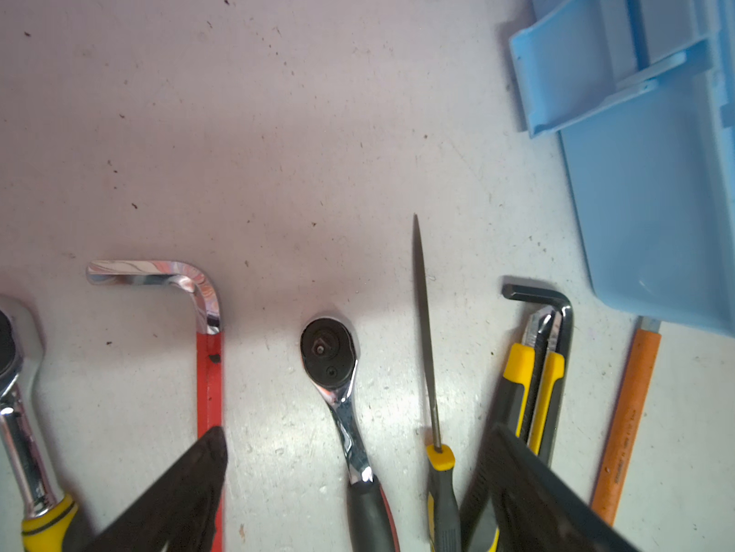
camera depth of point (630, 372): 20 cm
depth at point (431, 205): 16 cm
true distance point (630, 372) to point (431, 205): 16 cm
point (234, 235) depth from viewpoint: 14 cm
viewer distance to point (185, 65): 13 cm
point (609, 433) range from camera: 20 cm
